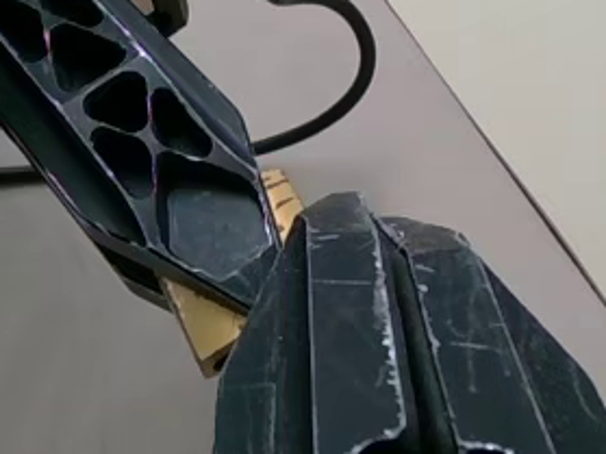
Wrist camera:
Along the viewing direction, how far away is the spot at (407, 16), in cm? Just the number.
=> 40.8
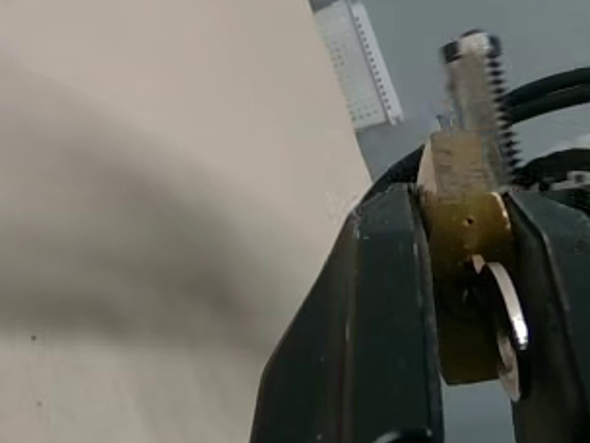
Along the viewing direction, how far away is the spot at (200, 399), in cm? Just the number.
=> 31.9
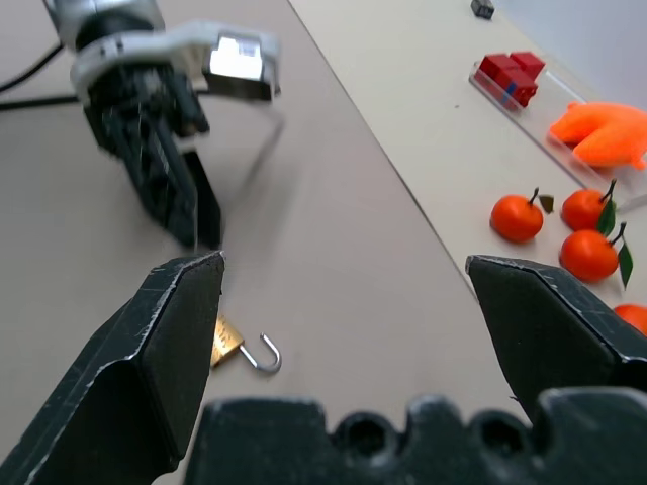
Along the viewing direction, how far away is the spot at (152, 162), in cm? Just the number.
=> 21.4
